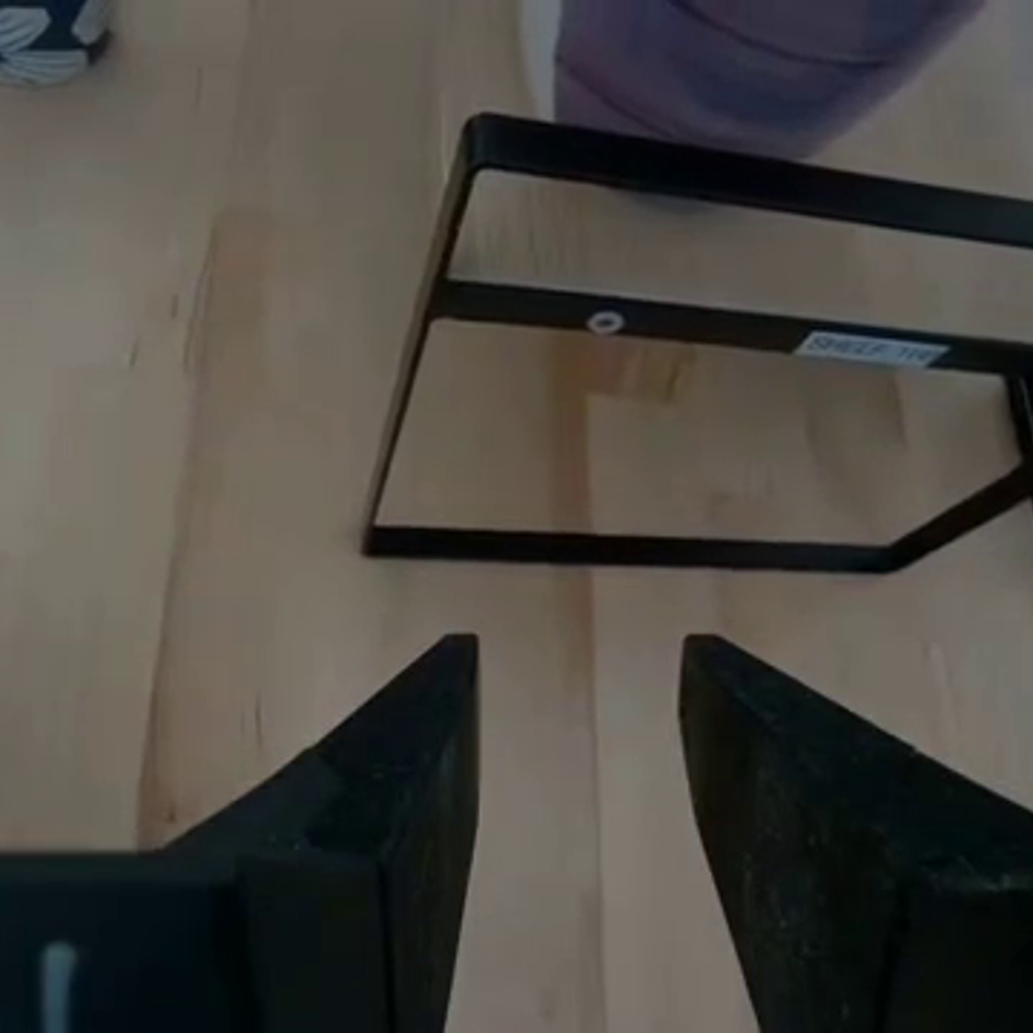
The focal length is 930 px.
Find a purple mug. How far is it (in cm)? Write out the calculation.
Pixel: (750, 76)
Edges: (555, 78), (908, 78)
Size in pixels = 908 - 555 = 353 px
True size ≈ 6.2 cm
Distance from the camera = focal length * true size / size in pixels = 930 * 6.2 / 353 = 16.3 cm
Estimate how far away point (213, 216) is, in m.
0.340
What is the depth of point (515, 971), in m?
0.276
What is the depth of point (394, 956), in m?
0.062
